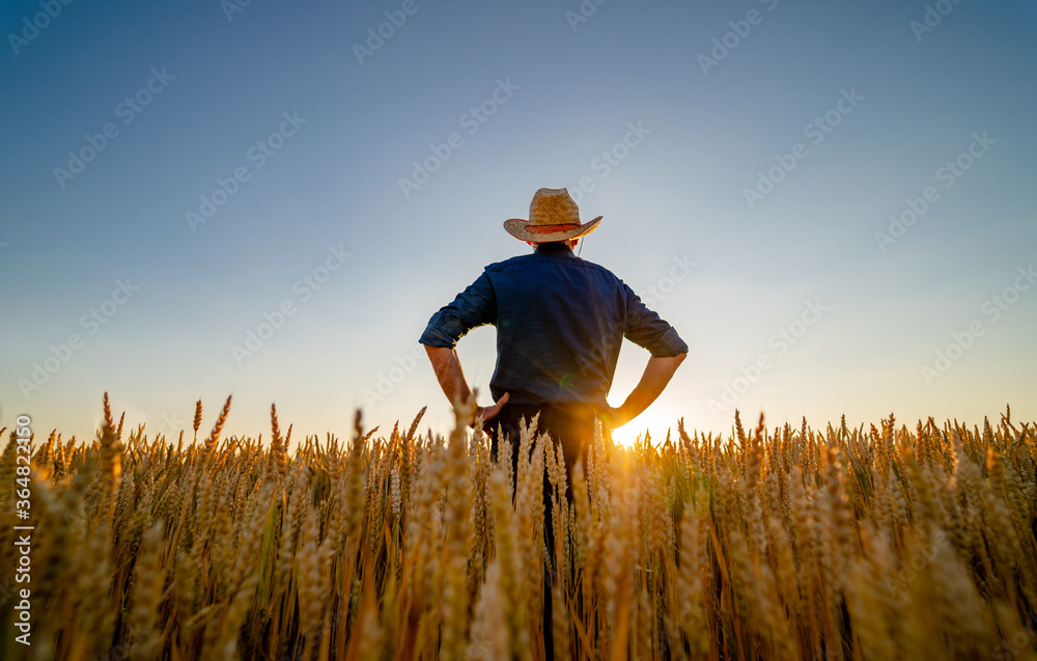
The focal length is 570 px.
camera-to-straw hat at (551, 219) distance - 2.12 meters.
the straw hat at (551, 219) estimated length - 0.36 meters.
the man at (554, 333) distance to camera - 1.84 meters.
